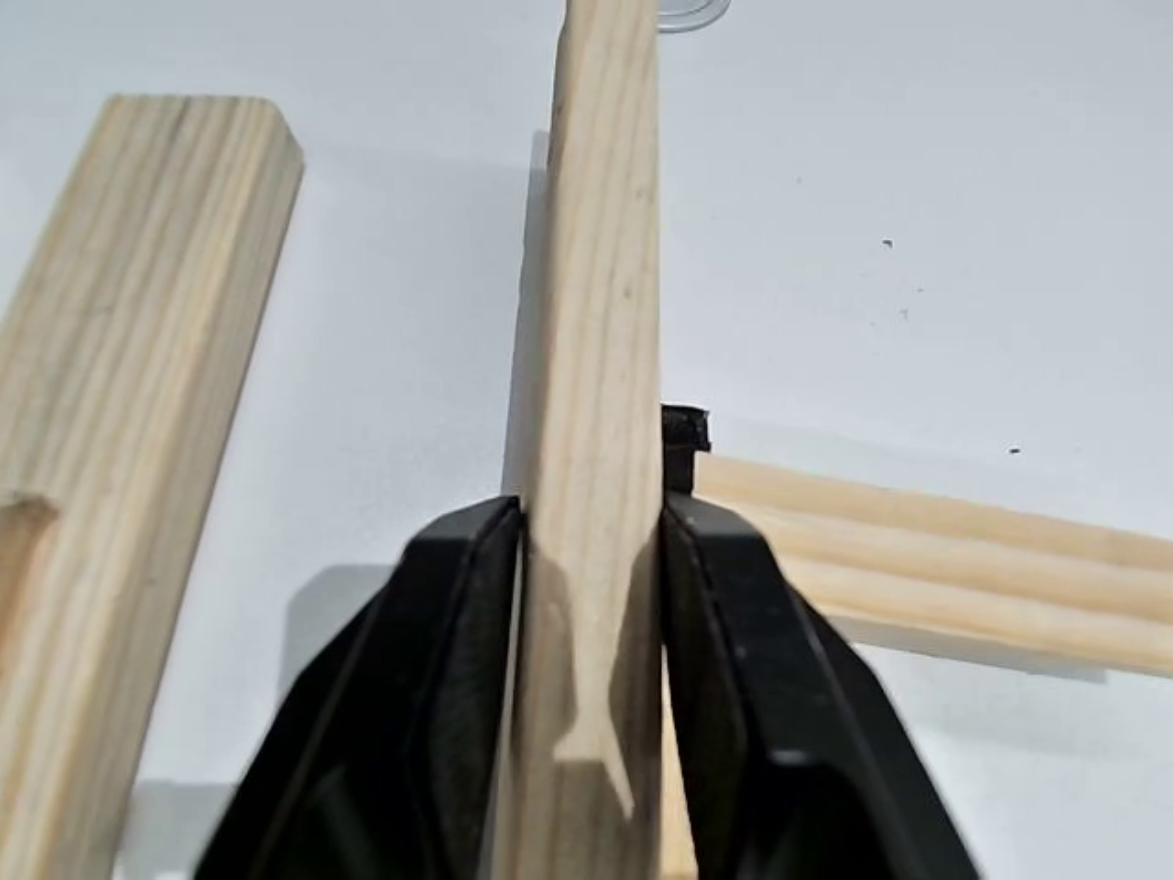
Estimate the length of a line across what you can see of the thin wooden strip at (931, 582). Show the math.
Physical size: about 3.5 cm
Edge pixels: (918, 653), (947, 500)
Size in pixels = sqrt((947 - 918)^2 + (653 - 500)^2) = 156 px
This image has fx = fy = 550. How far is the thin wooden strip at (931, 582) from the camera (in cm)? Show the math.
Depth = focal length * physical size / size in pixels = 550 * 3.5 / 156 = 12.3 cm
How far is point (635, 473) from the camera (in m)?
0.09
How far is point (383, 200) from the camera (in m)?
0.15
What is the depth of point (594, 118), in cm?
12.4
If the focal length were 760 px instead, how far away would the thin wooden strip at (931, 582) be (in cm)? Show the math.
Depth = focal length * physical size / size in pixels = 760 * 3.5 / 156 = 17.1 cm
